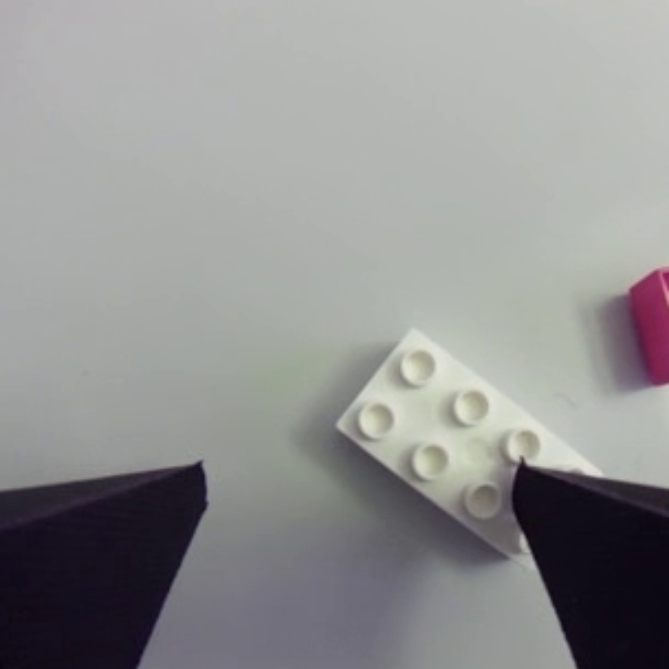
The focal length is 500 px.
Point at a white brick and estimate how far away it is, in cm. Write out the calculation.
Pixel: (443, 419)
Opposite edges: (429, 501), (506, 399)
Size in pixels = √((506 − 429)² + (501 − 399)²) = 128 px
True size ≈ 3.1 cm
Distance from the camera = focal length × true size / size in pixels = 500 × 3.1 / 128 = 12.1 cm
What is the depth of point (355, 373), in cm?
14.0
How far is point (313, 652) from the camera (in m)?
0.126
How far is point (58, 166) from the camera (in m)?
0.162
